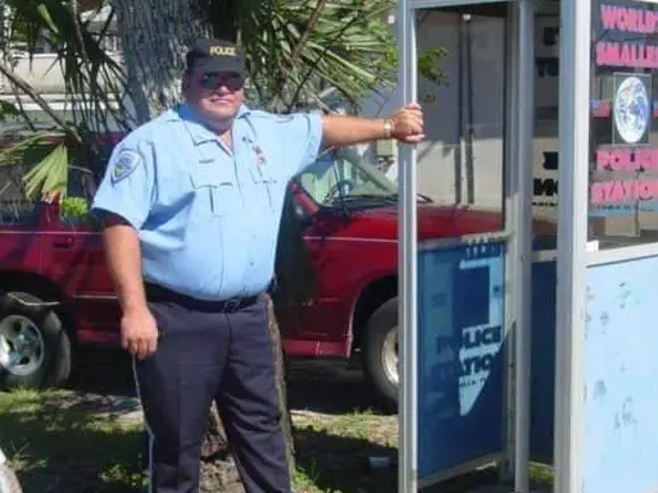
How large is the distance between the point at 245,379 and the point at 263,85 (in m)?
1.75

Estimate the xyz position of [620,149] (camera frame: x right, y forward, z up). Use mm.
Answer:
(1162, 4877, 389)

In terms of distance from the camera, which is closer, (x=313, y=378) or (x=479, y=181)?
(x=479, y=181)

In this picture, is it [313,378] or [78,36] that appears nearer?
[78,36]

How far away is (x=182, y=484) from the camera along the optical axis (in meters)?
4.68

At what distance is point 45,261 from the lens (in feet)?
29.4

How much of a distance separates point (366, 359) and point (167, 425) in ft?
11.3

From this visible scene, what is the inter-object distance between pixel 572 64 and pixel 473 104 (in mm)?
1192

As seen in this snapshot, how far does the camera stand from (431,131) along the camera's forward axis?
5.61m

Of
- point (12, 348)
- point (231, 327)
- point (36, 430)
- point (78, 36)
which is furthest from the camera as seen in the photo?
point (12, 348)

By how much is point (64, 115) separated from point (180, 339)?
1.76 meters

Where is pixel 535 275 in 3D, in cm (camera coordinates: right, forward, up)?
(92, 541, -13)

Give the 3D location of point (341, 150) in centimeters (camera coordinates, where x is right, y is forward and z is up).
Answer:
(9, 858, 68)

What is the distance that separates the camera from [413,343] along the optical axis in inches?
206

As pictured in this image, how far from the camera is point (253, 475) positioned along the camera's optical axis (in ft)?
15.8

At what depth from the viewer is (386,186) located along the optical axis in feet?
28.0

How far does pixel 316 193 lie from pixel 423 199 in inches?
105

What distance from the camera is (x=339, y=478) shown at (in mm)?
6078

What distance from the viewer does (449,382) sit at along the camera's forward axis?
5541 millimetres

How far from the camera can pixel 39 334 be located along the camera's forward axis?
9101 millimetres

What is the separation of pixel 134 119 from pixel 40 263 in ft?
11.7

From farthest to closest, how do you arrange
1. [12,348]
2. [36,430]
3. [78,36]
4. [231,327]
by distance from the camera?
[12,348] → [36,430] → [78,36] → [231,327]

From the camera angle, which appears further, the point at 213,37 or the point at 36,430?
the point at 36,430
